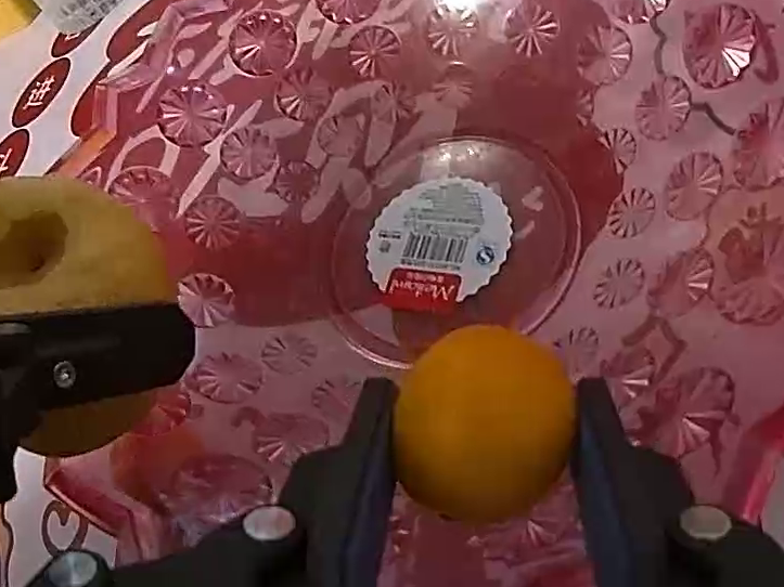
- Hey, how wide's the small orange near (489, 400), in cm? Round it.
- approximately 3 centimeters
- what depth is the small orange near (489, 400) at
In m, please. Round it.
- approximately 0.10 meters
